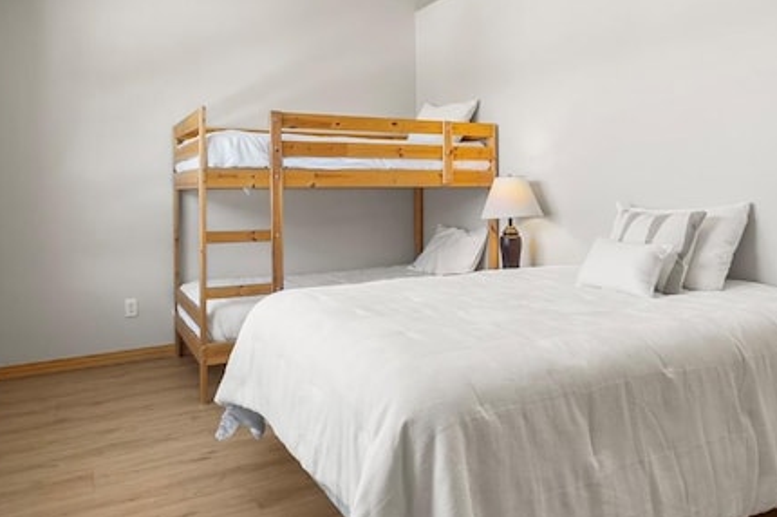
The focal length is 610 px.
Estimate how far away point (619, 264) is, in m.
2.342
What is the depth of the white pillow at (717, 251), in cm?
240.6
